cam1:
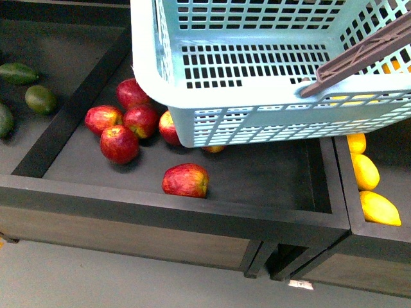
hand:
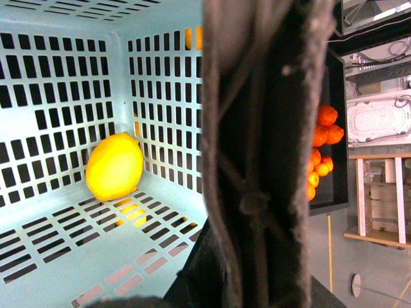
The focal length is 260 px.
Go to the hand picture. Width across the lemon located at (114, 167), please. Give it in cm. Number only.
7
